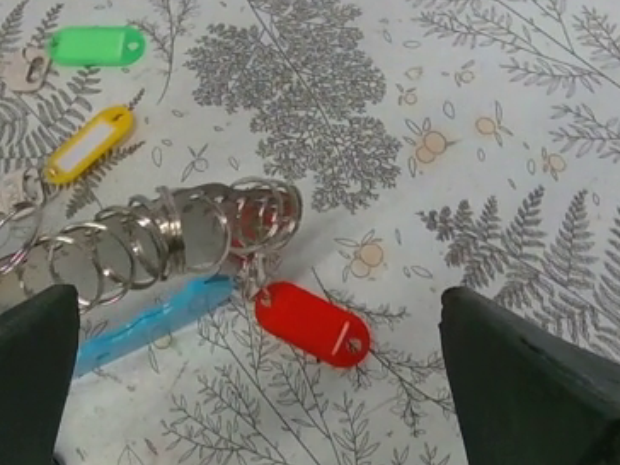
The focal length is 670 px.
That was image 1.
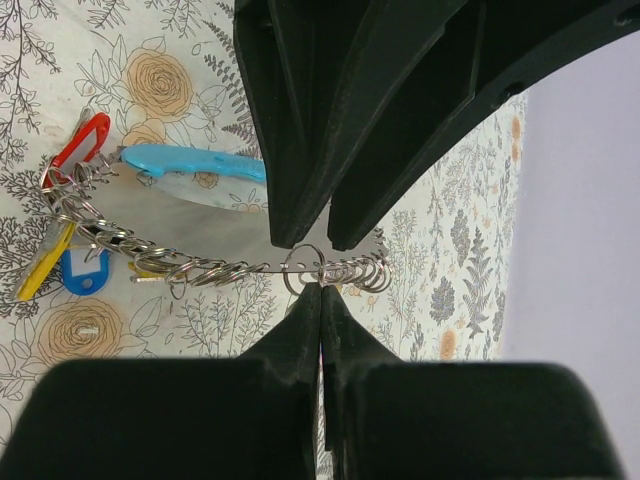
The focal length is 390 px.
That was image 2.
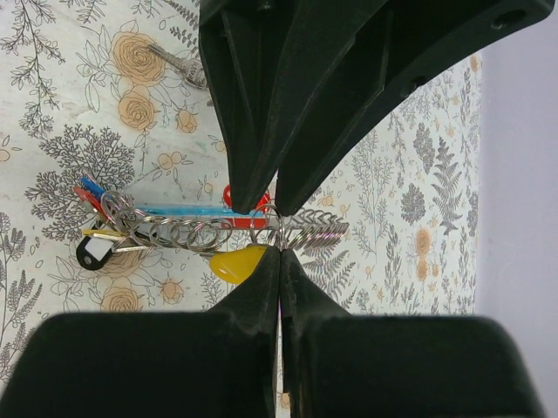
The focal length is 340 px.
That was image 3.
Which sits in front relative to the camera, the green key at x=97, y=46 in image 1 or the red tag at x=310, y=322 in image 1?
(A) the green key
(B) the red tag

B

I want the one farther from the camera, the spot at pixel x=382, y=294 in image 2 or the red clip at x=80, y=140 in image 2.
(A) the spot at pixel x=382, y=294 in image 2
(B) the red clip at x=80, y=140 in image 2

A

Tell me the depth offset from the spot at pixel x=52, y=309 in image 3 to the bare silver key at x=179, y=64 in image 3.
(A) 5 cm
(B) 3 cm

A

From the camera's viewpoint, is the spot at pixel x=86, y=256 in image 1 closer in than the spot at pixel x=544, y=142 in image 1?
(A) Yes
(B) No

A

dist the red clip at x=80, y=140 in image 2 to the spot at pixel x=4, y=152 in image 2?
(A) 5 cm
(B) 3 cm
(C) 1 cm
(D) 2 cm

B

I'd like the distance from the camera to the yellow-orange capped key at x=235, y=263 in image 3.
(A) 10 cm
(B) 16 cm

B

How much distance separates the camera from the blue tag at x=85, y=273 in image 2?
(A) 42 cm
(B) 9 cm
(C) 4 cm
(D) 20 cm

D

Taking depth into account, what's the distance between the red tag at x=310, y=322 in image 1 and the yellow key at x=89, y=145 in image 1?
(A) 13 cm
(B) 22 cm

A

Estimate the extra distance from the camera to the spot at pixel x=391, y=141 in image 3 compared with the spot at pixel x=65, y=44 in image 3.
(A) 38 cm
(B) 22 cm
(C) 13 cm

B

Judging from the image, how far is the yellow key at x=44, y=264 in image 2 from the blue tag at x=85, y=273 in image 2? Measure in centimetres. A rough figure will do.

2 cm.

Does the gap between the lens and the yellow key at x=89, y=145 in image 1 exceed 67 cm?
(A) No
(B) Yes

A

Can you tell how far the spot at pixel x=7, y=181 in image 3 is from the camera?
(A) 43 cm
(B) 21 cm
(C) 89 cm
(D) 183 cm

B

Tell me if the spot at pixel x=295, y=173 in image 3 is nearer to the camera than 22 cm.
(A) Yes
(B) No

A

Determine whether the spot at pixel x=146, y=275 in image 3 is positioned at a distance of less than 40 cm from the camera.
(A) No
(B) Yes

B

